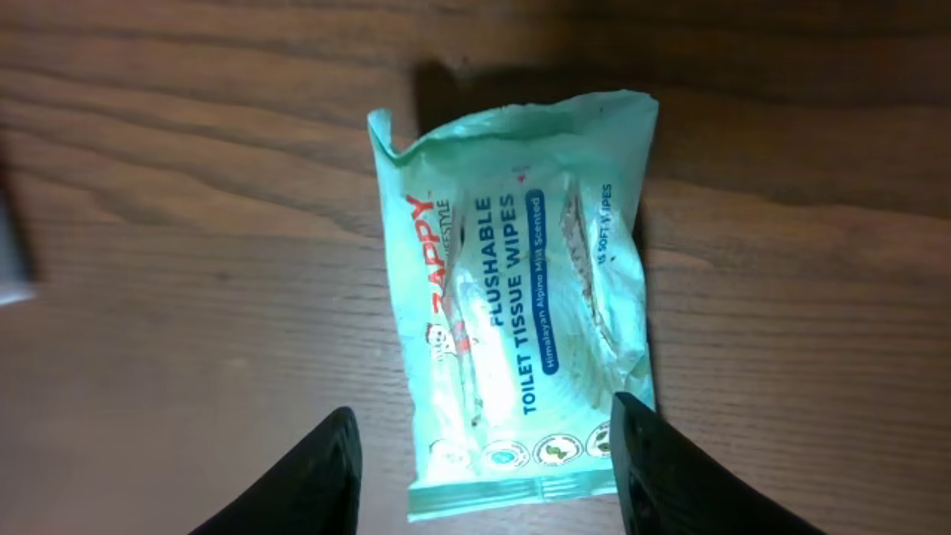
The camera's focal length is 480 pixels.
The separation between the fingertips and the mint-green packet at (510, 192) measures 0.06 m.
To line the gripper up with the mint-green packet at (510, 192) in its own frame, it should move 0.01 m to the right and 0.04 m up.
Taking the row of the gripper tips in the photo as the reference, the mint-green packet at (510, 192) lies above it.
